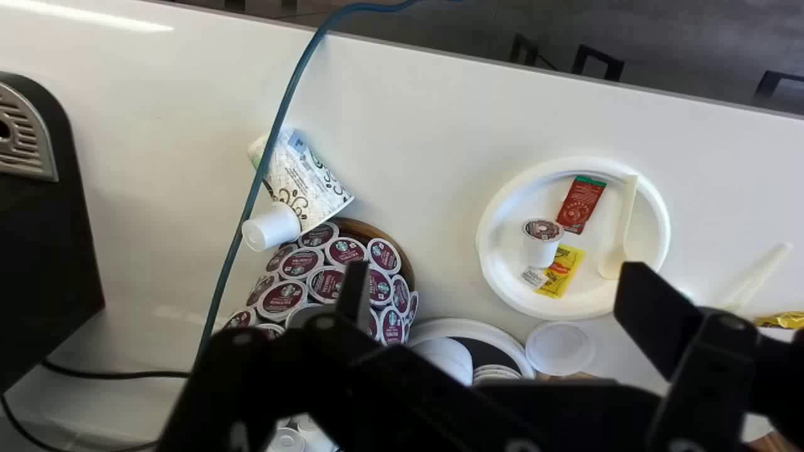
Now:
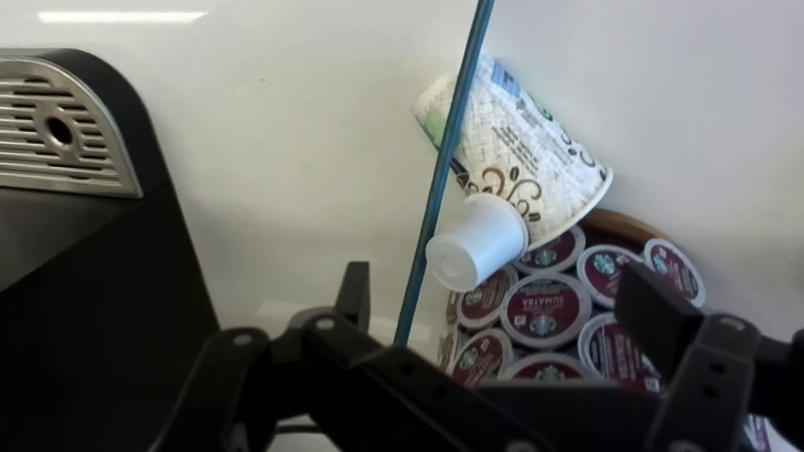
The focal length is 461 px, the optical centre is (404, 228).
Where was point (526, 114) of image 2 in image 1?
[305, 163]
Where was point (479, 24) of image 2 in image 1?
[279, 115]
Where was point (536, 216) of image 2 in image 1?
[305, 216]
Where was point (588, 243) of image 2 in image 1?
[338, 236]
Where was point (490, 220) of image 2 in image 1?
[279, 216]
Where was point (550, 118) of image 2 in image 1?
[320, 166]
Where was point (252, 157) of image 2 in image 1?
[145, 164]
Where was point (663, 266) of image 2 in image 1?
[378, 252]
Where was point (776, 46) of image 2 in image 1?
[432, 146]
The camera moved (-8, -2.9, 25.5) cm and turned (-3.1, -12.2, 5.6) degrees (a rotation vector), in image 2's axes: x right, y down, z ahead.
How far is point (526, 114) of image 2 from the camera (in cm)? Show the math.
Same point in image 1: (305, 163)
Lens distortion: small
Corrected for the turn = (305, 163) rotated by (3.1, 12.2, -5.6) degrees = (397, 144)
Parallax in x = 397 - 526 = -129 px
Pixels from centre = 397 - 404 = -7 px
Depth = (focal length * move right - pixels from centre * move ahead) / parallax = (461 * (-8) - (-7) * 25.5) / (-129) = (-3688 - (-178.5)) / (-129) = -3509.5 / (-129) = 27.2 cm
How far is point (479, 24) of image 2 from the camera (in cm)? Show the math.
Same point in image 1: (279, 115)
Lens distortion: small
Corrected for the turn = (279, 115) rotated by (3.1, 12.2, -5.6) degrees = (368, 101)
Parallax in x = 368 - 479 = -111 px
Pixels from centre = 368 - 404 = -36 px
Depth = (focal length * move right - pixels from centre * move ahead) / parallax = (461 * (-8) - (-36) * 25.5) / (-111) = (-3688 - (-918)) / (-111) = -2770 / (-111) = 25.0 cm
